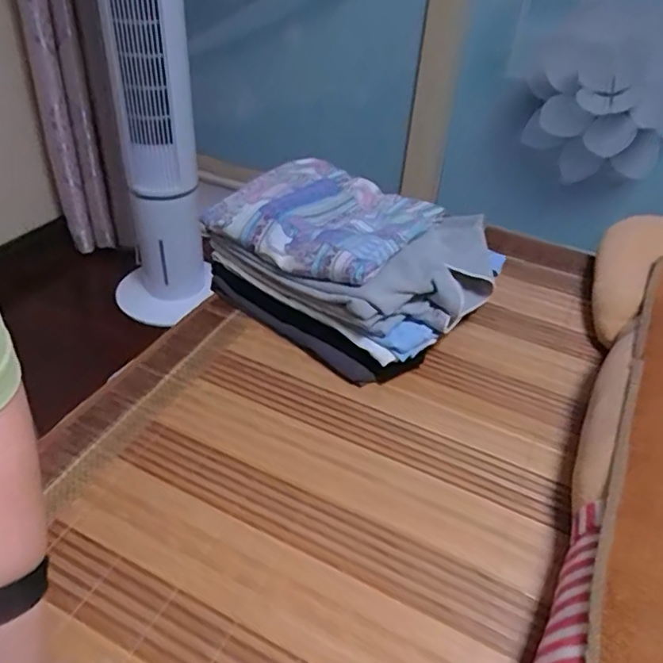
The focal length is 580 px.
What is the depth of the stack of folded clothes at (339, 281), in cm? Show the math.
Opposite edges: (239, 187), (452, 328)
Real size ≈ 37.2 cm
Size in pixels = √((452 − 239)² + (328 − 187)²) = 255 px
Distance = focal length × real size ÷ size in pixels = 580 × 37.2 ÷ 255 = 84.6 cm
